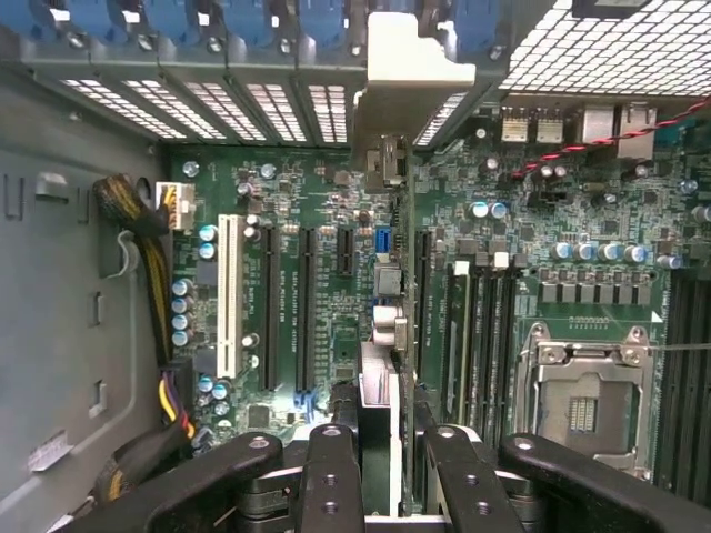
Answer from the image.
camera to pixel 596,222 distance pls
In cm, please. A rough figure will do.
around 24 centimetres
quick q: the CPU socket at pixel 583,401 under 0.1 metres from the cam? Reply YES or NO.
NO
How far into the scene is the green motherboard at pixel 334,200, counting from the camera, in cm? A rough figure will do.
around 24 centimetres
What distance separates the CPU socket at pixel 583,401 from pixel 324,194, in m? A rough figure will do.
around 0.18 metres
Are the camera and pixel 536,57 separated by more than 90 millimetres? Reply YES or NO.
YES
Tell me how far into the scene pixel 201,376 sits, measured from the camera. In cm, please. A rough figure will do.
around 24 centimetres
